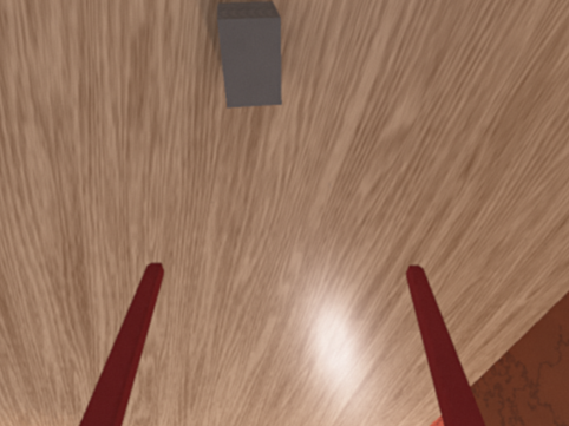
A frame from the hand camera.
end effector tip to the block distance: 88 mm.
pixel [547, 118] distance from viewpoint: 234 mm.
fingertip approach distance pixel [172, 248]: 76 mm.
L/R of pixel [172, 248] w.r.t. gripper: Left.
